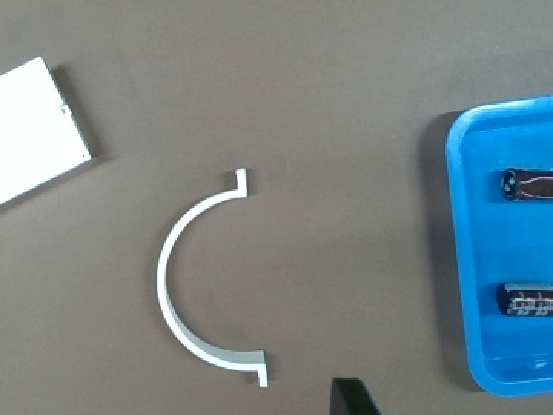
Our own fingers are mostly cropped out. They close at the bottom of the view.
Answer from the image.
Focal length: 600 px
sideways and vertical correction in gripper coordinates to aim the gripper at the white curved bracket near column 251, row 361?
63 mm to the right, 132 mm down

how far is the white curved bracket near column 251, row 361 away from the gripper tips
398 mm

